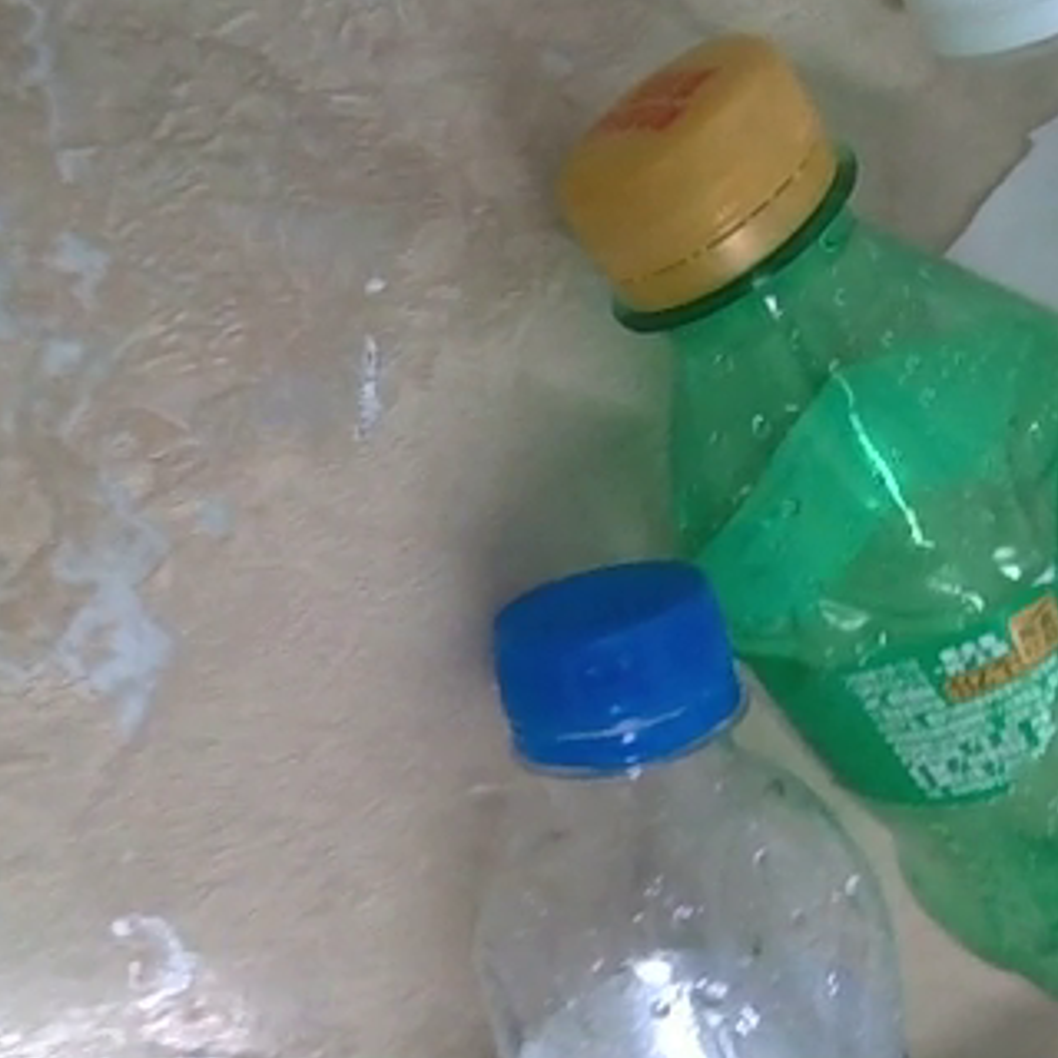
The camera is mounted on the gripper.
If the camera image is displayed rotated a half-turn, which side, left or right, would the blue cap at (x=615, y=668) be on relative to the green bottle at (x=923, y=519)? Answer: Right
If a sorter got both items wrong, which would it have put in the 'small' bin: the green bottle at (x=923, y=519) or the blue cap at (x=615, y=668)? Answer: The green bottle
After rotating the photo 90 degrees counterclockwise, is the blue cap at (x=615, y=668) lower or higher than the green bottle at (x=923, y=519)? Answer: Lower
